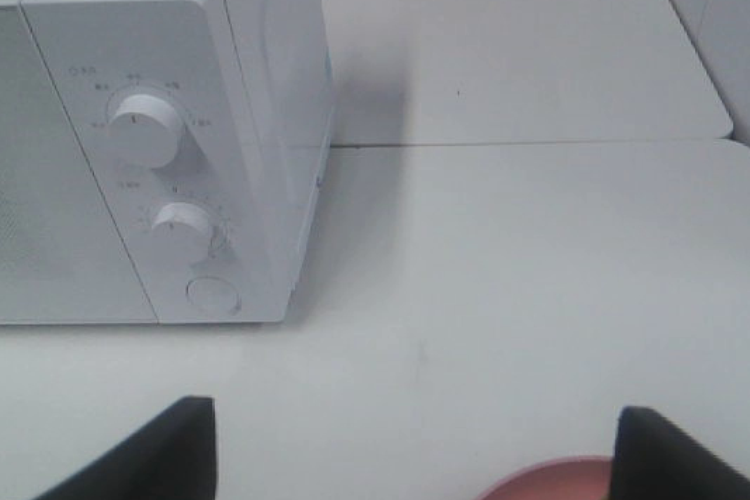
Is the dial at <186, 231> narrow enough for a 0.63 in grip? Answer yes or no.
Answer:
no
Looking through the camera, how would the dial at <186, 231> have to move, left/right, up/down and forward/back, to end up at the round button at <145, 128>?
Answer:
0.2 in to the left, then 2.1 in up, then 1.9 in back
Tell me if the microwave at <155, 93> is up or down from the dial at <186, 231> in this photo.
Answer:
up
